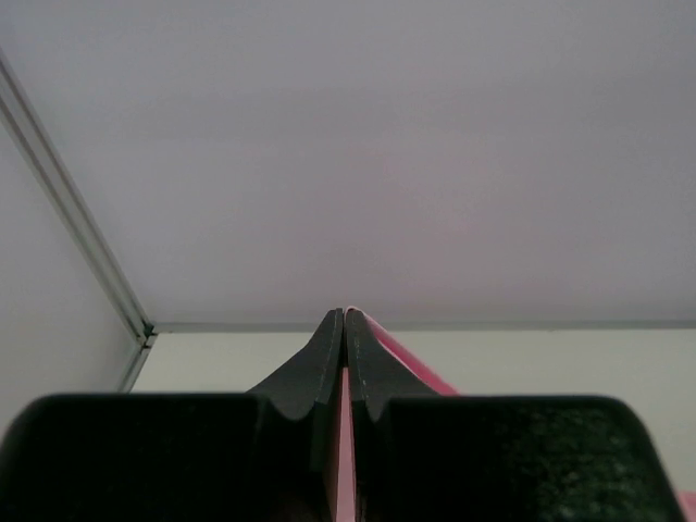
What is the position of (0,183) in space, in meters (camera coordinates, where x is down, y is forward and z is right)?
(-0.107, 0.532, -0.441)

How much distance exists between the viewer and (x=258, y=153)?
577mm

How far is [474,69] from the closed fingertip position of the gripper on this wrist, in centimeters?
45.1

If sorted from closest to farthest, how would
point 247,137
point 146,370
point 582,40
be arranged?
point 582,40, point 247,137, point 146,370

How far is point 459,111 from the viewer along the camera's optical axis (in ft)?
1.731

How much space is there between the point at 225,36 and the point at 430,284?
0.464 meters

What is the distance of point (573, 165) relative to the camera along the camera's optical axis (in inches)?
22.32

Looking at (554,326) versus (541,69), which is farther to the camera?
(554,326)

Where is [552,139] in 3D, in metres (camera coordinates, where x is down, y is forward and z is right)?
(-0.165, 0.546, 0.261)

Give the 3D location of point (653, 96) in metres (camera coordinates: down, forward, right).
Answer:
(-0.205, 0.505, 0.362)

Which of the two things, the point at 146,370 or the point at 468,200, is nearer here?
the point at 468,200

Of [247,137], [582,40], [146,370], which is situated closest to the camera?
[582,40]

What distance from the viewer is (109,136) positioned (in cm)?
57.1

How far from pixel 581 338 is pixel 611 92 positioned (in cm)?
38.8

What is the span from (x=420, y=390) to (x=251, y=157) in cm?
55.2

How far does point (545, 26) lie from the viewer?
1.526ft

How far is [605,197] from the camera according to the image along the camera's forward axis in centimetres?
59.6

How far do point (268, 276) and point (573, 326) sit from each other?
1.747 ft

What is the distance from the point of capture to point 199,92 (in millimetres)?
527

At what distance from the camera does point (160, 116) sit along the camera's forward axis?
0.549 meters

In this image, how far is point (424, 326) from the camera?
0.754 metres

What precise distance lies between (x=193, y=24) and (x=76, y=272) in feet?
1.372

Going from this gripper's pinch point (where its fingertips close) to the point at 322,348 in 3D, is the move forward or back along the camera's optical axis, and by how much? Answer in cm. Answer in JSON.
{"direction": "back", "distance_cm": 4.6}

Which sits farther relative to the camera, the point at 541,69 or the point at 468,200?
the point at 468,200

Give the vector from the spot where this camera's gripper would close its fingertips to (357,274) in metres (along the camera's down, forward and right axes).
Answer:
(-0.006, 0.561, 0.012)

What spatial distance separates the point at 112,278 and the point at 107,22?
404mm

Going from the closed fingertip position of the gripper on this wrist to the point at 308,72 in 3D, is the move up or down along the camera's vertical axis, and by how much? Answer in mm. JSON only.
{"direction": "up", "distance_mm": 250}
